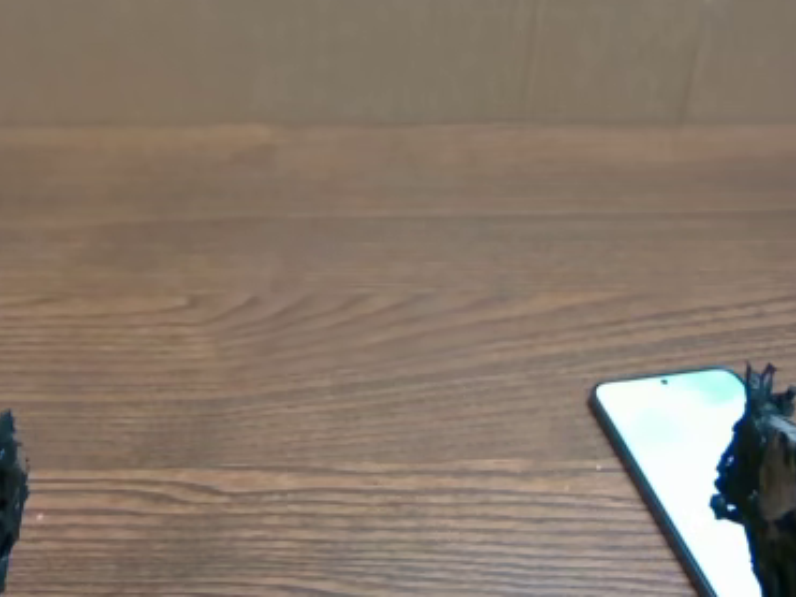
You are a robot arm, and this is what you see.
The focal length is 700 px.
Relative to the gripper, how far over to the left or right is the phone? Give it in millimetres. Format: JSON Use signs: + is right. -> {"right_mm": 140}
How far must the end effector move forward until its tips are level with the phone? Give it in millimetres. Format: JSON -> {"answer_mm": 170}
